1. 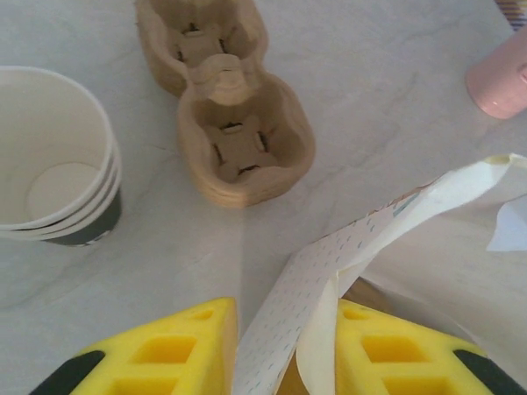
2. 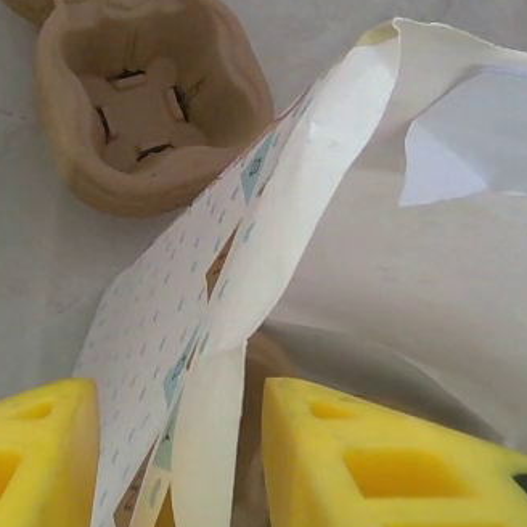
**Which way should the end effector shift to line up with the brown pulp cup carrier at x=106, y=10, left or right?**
left

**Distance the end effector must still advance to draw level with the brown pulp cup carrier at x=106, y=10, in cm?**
23.9

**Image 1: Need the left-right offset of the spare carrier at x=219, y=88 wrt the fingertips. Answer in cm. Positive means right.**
-4.6

